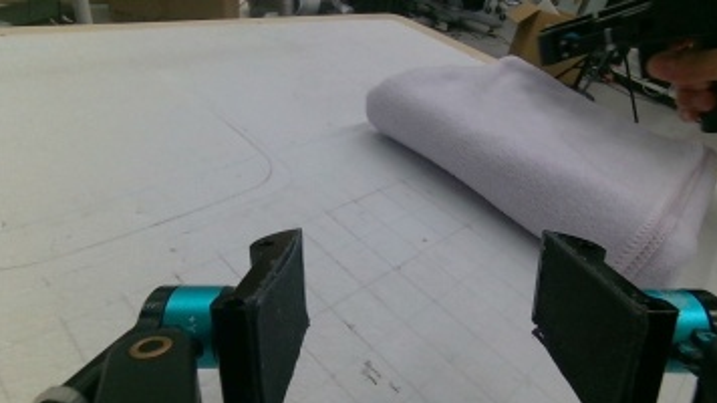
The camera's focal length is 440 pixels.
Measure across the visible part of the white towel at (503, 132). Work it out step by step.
True size ≈ 19.0 cm
Opposite edges: (390, 77), (700, 229)
Size in pixels = √((700 - 390)² + (229 - 77)²) = 345 px
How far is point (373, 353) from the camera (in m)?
0.161
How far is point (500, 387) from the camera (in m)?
0.161
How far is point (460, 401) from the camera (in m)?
0.153
